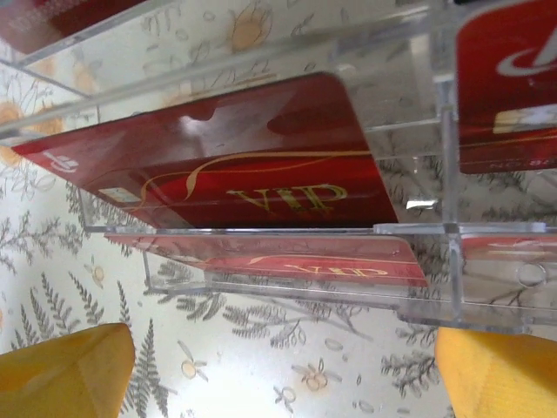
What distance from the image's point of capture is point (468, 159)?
0.090 m

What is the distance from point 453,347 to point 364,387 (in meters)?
0.046

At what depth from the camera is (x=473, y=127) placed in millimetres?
75

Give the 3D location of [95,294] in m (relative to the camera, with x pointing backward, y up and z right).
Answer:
(-0.187, -0.048, -0.103)

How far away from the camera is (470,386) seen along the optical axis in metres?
0.079

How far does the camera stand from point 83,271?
0.626 feet

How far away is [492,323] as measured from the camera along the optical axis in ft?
0.267

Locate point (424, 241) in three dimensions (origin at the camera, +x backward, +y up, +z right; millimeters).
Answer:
(-106, -10, 45)

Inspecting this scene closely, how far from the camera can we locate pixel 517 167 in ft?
0.298

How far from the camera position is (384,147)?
0.361ft

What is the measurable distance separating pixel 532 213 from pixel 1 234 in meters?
0.298

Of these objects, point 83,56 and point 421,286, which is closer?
point 421,286

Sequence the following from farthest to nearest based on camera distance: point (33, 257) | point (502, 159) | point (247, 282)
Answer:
1. point (33, 257)
2. point (247, 282)
3. point (502, 159)

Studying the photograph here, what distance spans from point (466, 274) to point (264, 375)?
0.287 ft

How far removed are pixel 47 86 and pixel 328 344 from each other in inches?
8.19

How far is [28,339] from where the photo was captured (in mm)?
224

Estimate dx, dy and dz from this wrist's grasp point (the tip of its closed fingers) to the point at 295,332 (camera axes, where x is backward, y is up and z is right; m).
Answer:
(-0.037, -0.012, 0.004)

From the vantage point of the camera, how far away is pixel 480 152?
0.280ft

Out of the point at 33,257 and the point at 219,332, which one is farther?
the point at 33,257

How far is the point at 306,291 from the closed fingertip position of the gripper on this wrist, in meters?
0.035

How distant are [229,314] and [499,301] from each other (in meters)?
0.099

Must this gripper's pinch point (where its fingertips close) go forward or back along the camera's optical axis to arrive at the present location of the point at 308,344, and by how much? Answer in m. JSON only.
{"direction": "forward", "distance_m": 0.035}

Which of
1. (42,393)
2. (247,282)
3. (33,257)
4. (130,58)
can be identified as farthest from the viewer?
(33,257)

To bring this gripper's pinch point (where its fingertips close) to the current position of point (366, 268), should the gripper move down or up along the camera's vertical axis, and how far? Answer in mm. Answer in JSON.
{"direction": "up", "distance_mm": 18}

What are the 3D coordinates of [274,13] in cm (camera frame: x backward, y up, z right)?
(-12.2, 7.1, -0.2)

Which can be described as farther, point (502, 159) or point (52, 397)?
point (502, 159)

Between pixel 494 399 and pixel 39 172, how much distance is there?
0.242 meters
